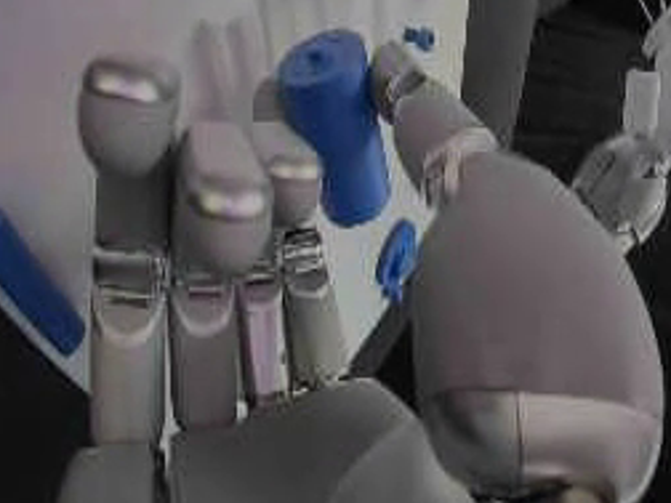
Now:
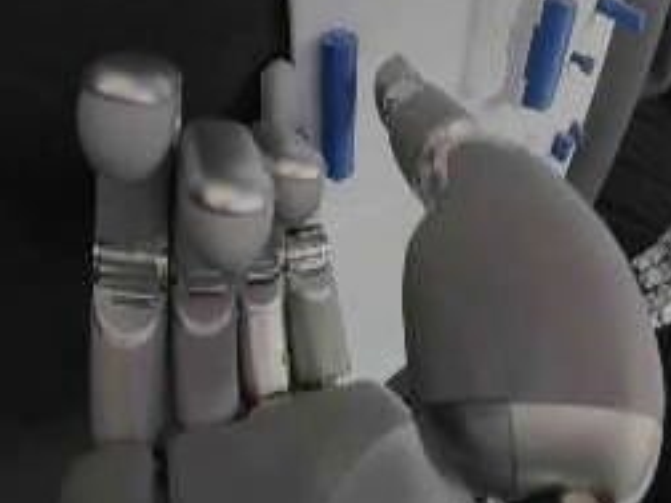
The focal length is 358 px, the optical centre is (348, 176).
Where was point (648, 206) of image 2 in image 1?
[570, 115]
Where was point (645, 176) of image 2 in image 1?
[564, 85]
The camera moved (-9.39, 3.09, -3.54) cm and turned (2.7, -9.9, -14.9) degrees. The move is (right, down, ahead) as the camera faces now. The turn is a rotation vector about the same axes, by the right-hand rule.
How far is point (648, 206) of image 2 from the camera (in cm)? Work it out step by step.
In image 1: (570, 115)
Lens distortion: too large to triangulate
Depth ≈ 147.6 cm
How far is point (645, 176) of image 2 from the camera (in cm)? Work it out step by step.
In image 1: (564, 85)
Lens distortion: too large to triangulate
Depth ≈ 162.5 cm
